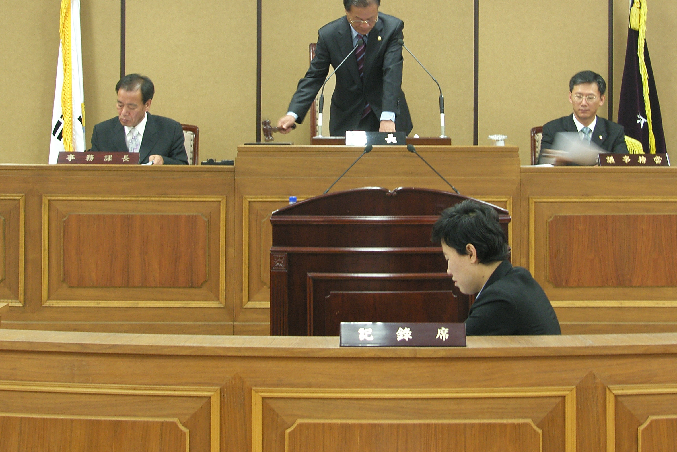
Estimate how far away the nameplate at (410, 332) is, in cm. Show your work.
Edge pixels: (339, 333), (466, 333)
Actual size ≈ 36.4 cm
Size in the image = 466 - 339 = 127 px
Focal length ≈ 1490 px
Depth = focal length · actual size / size in the image = 1490 · 36.4 / 127 = 427.1 cm
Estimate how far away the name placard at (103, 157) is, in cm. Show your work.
Edge pixels: (57, 157), (138, 158)
Actual size ≈ 38.5 cm
Size in the image = √((138 - 57)² + (158 - 157)²) = 81 px
Depth = focal length · actual size / size in the image = 1490 · 38.5 / 81 = 708.2 cm
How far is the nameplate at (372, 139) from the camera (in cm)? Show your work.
Edge pixels: (345, 138), (405, 138)
Actual size ≈ 28.5 cm
Size in the image = 405 - 345 = 60 px
Depth = focal length · actual size / size in the image = 1490 · 28.5 / 60 = 707.8 cm
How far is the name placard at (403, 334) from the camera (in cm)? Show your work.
Edge pixels: (340, 334), (465, 334)
Actual size ≈ 36.3 cm
Size in the image = 465 - 340 = 125 px
Depth = focal length · actual size / size in the image = 1490 · 36.3 / 125 = 432.7 cm
